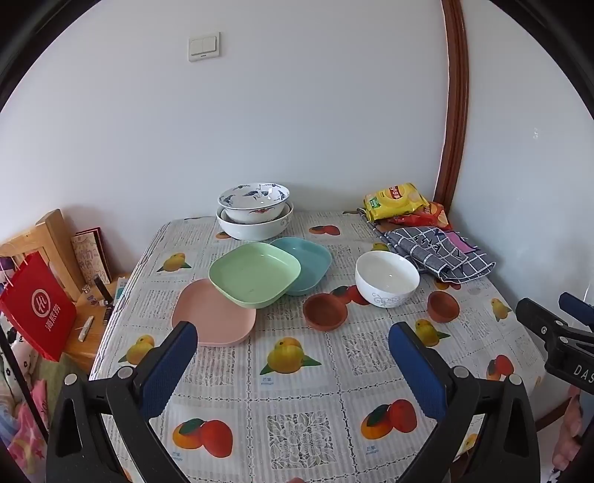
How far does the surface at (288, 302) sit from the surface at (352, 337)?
Approx. 0.130 meters

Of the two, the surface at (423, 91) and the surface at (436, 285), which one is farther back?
The surface at (423, 91)

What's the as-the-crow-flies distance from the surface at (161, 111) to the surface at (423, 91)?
Approx. 0.817 meters

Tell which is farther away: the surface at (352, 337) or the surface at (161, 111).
The surface at (161, 111)

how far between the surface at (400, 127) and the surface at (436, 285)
Approx. 0.508 meters

